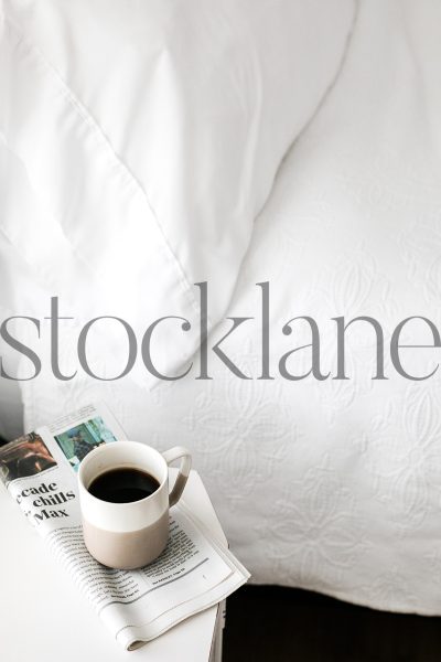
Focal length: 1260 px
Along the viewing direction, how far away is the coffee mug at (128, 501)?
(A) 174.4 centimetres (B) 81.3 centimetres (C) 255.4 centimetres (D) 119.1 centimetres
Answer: D
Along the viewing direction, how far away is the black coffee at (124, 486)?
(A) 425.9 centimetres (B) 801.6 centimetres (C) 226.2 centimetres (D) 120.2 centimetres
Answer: D
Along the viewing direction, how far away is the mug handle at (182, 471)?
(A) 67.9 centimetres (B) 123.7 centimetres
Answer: B
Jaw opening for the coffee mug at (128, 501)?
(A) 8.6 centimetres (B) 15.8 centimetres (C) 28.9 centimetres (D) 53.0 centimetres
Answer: A
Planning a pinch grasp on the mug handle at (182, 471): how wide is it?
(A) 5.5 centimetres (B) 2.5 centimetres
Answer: B
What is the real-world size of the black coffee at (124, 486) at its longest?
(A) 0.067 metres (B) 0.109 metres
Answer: A
